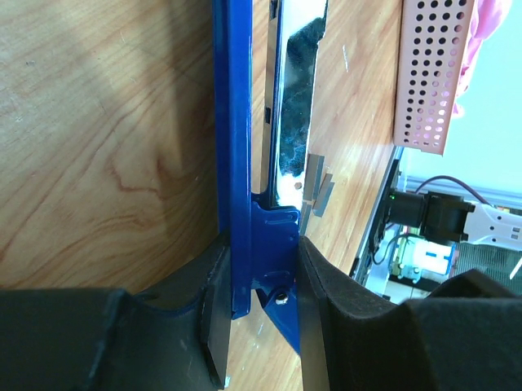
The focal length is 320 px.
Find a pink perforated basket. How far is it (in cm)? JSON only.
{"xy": [435, 26], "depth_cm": 41.5}
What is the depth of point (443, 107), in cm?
47.8
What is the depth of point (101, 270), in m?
0.099
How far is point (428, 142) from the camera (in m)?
0.530
